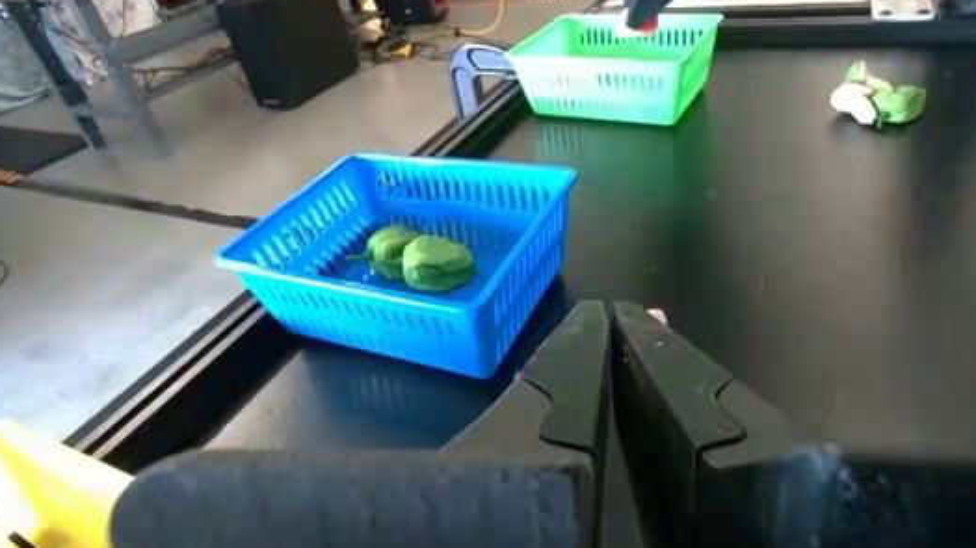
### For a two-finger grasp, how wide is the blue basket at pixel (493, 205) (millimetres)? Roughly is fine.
157

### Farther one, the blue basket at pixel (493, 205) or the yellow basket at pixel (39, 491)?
blue basket

